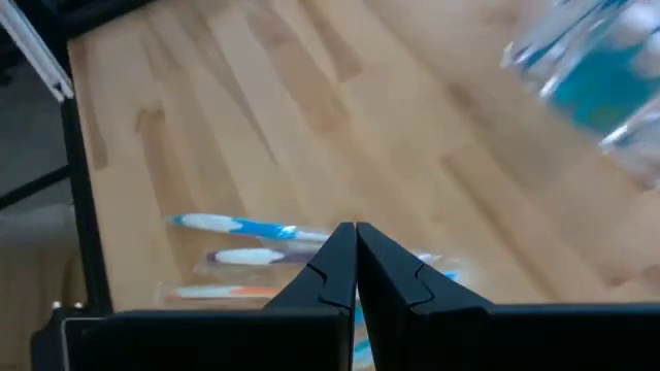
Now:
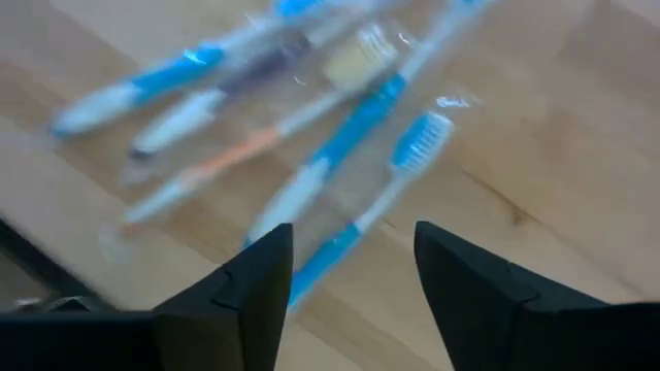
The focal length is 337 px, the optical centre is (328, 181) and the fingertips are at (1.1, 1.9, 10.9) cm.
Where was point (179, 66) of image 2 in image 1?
[268, 228]
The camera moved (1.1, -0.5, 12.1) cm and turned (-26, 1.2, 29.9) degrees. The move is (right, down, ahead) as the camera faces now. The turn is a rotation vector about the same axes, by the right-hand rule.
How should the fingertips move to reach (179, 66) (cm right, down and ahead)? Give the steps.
Match in image 1: (268, 228)
Lens distortion: small
With the camera's turn undone = (268, 228) rotated by (26, -1.2, -29.9) degrees = (252, 105)
Parallax in x = 252 - 179 = 73 px
Pixels from centre = 252 - 328 = -76 px
Depth = (focal length * move right - pixels from centre * move ahead) / parallax = (337 * 1.1 - (-76) * 12.1) / 73 = (370.7 - (-919.6)) / 73 = 1290.3 / 73 = 17.7 cm
Right of the camera = (x - centre x) * depth / focal length = (179 - 328) * 17.7 / 337 = -7.8 cm
Down from the camera = (y - centre y) * depth / focal length = (66 - 181) * 17.7 / 337 = -6.0 cm
Offset = (right, down, depth) - fingertips = (-7.8, -6.0, 17.7) - (1.1, 1.9, 10.9) = (-8.9, -7.9, 6.8) cm
Is that point where the fingertips would close? no
